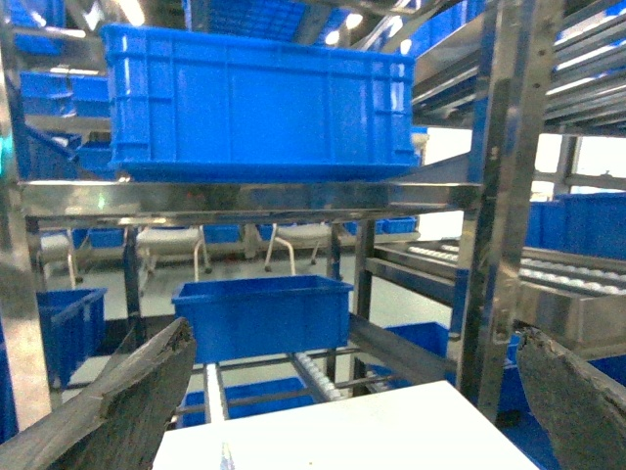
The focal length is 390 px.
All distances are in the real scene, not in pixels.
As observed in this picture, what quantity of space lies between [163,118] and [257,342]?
67.4 centimetres

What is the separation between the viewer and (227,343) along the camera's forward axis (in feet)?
3.24

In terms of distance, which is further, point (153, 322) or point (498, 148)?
point (153, 322)

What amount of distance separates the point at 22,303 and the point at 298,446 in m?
0.39

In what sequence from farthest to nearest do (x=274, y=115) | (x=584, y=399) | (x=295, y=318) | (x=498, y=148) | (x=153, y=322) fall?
1. (x=153, y=322)
2. (x=295, y=318)
3. (x=498, y=148)
4. (x=274, y=115)
5. (x=584, y=399)

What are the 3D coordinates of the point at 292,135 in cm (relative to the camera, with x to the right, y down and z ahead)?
(-3.7, -14.4, 52.1)

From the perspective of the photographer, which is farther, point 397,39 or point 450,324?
point 397,39

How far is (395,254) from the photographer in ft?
3.94

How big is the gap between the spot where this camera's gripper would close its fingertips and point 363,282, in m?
1.26

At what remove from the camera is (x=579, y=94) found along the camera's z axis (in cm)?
115.1

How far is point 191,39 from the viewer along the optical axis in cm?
47.7

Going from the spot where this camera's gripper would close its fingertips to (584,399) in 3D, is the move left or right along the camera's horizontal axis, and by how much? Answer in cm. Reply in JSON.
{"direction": "right", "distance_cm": 4.3}

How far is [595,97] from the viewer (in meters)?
1.21

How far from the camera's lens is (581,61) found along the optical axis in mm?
941

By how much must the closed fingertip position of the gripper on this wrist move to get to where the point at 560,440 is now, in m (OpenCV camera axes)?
(0.043, 0.019, -0.017)

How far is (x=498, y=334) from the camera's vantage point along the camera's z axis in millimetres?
731

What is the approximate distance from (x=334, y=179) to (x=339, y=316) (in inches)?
22.74

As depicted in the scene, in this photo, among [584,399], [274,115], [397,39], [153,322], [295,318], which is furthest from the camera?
[153,322]

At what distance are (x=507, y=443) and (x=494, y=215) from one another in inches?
13.33

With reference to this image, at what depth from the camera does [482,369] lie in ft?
2.44

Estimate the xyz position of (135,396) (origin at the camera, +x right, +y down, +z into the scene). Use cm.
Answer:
(-3.4, 2.8, 7.2)

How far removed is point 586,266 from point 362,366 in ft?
2.60

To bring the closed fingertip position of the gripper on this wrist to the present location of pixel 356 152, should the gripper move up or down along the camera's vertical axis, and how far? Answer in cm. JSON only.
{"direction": "up", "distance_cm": 15.1}

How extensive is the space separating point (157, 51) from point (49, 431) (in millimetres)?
504

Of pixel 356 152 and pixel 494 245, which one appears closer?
pixel 356 152

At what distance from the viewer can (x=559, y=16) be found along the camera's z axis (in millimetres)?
609

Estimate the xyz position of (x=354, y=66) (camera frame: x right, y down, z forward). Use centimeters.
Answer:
(4.6, -24.7, 54.5)
